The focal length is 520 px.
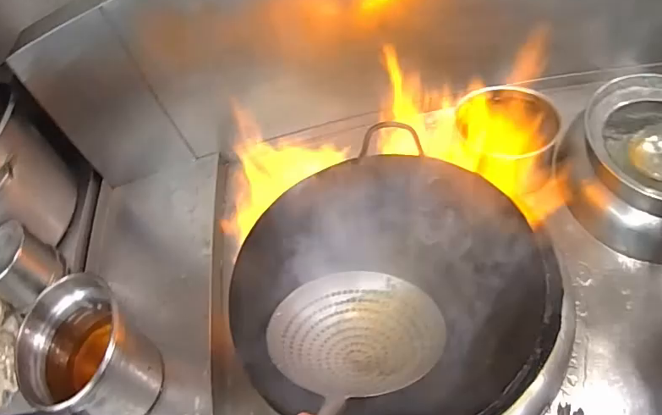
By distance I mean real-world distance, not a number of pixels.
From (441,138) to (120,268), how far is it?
750 millimetres

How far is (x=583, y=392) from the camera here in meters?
0.705

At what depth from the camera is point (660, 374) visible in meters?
0.675

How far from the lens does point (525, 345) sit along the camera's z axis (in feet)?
2.014

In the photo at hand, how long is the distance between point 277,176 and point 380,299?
248 millimetres

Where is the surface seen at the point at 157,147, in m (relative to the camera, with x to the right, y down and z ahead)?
(-0.449, -0.162, 1.296)

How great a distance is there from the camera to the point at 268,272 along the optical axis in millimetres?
733

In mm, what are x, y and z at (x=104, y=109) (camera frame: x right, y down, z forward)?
(-547, -243, 1159)

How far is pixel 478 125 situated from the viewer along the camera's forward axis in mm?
748

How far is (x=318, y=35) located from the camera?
106.3cm

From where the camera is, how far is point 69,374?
0.802 m

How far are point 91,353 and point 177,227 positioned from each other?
34.6 cm

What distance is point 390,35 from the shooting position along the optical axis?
107.8 cm

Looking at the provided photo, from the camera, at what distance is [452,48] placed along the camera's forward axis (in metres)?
1.101

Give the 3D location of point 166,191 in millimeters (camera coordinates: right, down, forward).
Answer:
(-380, -42, 1166)
